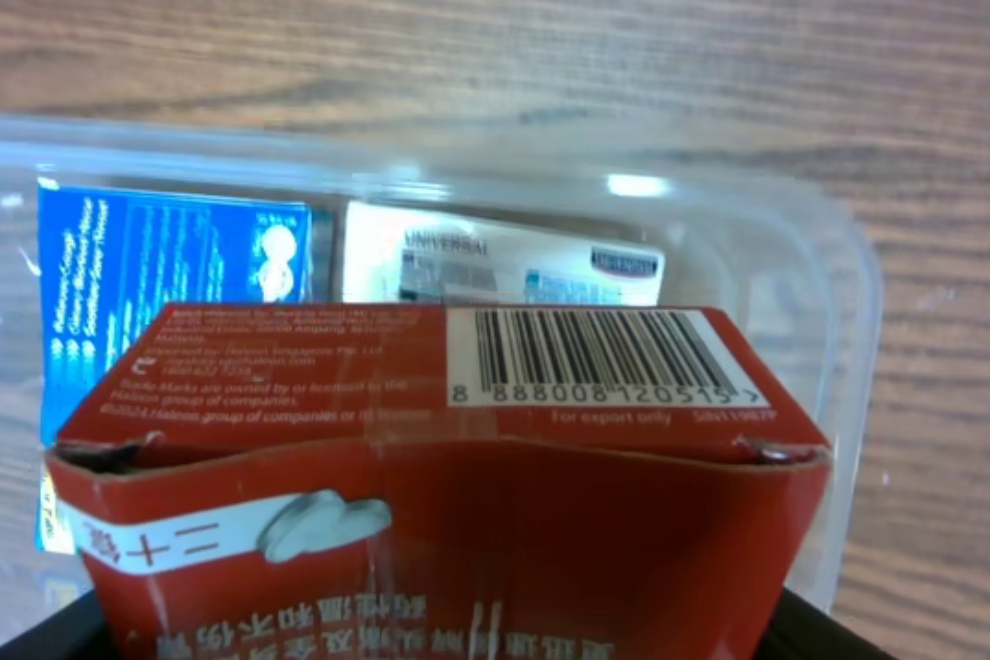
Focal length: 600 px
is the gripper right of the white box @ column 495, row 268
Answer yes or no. no
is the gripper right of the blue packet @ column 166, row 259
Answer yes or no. yes
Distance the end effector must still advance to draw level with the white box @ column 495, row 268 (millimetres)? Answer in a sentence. Counting only the direction the gripper points, the white box @ column 495, row 268 is ahead of the jaw tips by 75 mm.
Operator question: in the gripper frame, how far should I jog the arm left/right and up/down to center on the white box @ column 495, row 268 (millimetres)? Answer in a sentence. To center the white box @ column 495, row 268 on the tool axis, the gripper moves 15 mm to the right and 21 mm up.
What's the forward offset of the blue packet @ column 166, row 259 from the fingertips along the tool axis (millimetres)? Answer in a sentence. Along the tool axis, the blue packet @ column 166, row 259 sits beyond the tool tip by 90 mm.
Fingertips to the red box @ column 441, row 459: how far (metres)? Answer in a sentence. Right now, the red box @ column 441, row 459 is 0.046 m from the gripper tips.
